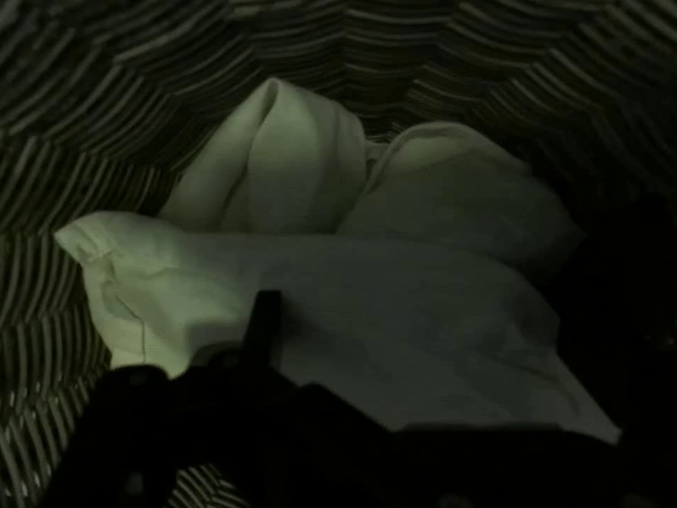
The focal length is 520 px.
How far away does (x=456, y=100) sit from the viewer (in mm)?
205

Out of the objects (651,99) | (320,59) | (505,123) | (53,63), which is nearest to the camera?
(53,63)

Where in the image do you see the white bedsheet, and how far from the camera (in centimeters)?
(360, 283), 15.7 centimeters

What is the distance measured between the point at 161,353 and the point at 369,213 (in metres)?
0.085

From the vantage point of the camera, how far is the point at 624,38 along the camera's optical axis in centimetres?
13.4

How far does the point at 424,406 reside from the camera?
0.494 ft

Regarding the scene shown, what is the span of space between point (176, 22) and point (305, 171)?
6.7cm

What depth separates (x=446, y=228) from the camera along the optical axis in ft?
0.573

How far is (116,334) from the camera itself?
179mm

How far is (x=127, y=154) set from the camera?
170 millimetres

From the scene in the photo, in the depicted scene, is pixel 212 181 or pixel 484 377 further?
pixel 212 181

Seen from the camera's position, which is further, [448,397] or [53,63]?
[448,397]

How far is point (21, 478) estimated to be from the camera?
0.165 meters

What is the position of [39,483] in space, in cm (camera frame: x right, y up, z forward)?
(-10.1, -7.8, 17.1)

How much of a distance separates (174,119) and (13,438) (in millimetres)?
117

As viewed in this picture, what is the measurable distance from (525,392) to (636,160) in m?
0.085

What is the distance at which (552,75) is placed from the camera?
0.536 ft

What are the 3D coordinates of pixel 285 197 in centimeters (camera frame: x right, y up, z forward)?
(-1.9, 2.0, 18.1)
